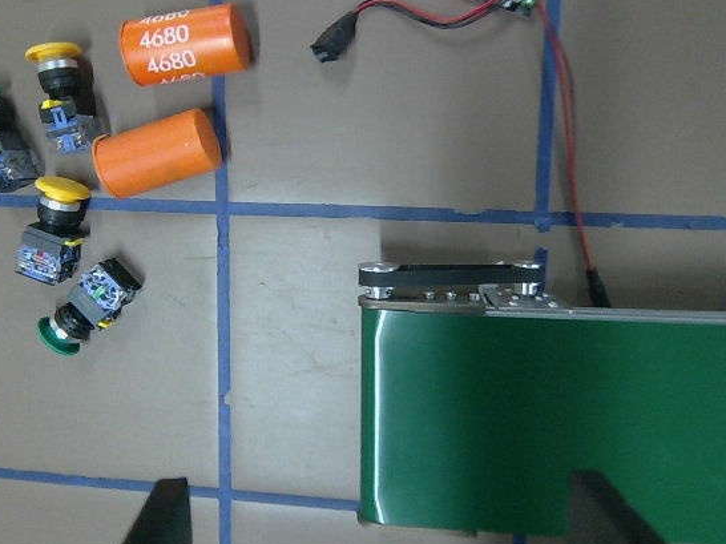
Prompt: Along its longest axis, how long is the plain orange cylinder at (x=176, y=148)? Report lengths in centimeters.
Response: 8.9cm.

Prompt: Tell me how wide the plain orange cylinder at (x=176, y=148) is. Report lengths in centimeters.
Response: 4.4cm.

